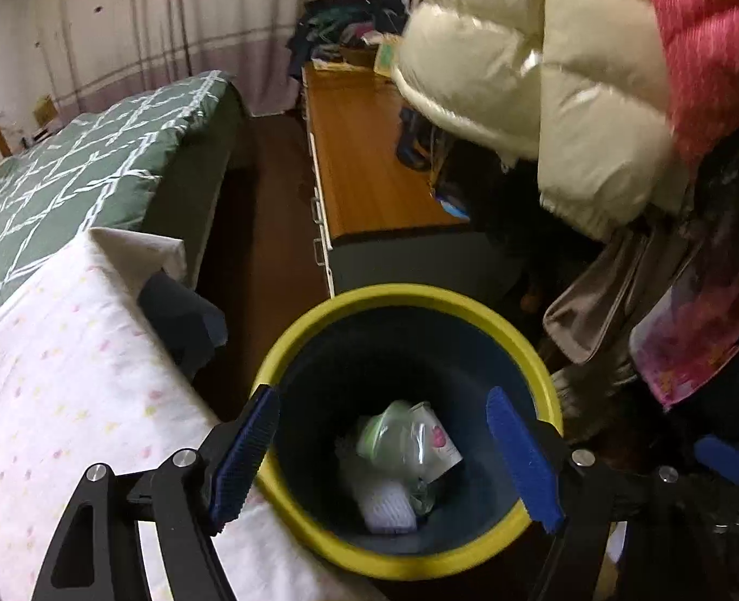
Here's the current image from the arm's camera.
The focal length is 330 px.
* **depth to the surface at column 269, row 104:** 228.5 centimeters.
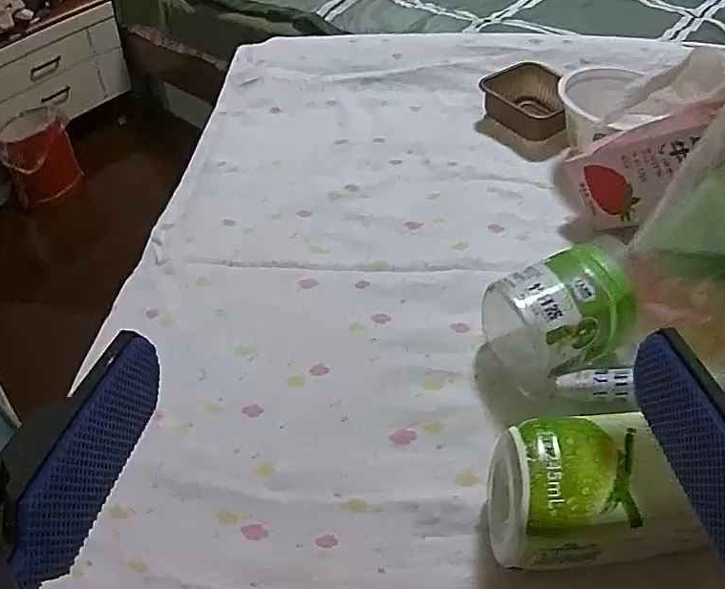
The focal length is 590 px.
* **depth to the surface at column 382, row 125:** 43.9 centimeters.
